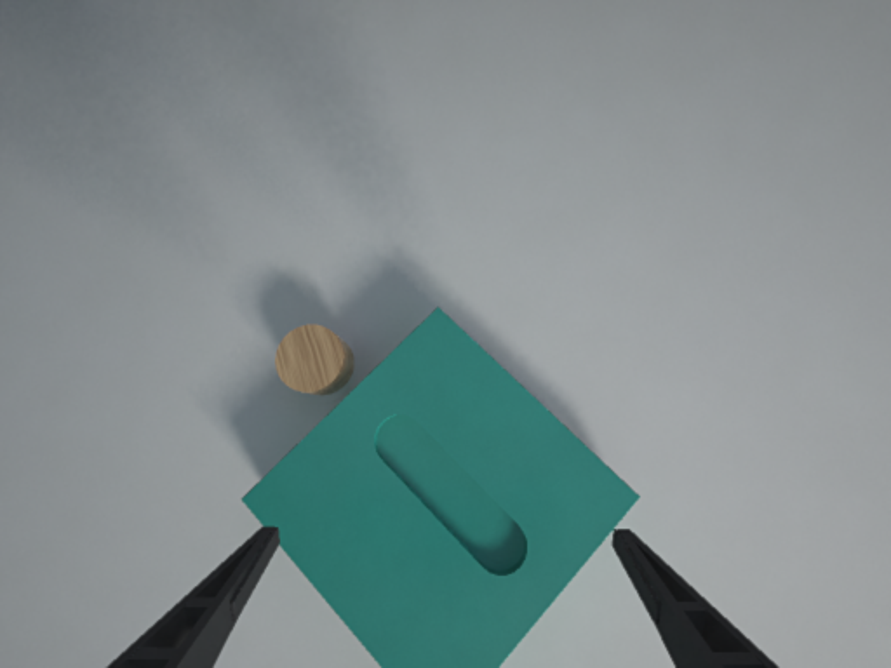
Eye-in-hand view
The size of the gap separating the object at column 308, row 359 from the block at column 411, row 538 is 1 centimetre.
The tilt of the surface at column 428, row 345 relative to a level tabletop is 0°.
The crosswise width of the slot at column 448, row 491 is 2 centimetres.
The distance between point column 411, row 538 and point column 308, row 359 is 9 centimetres.
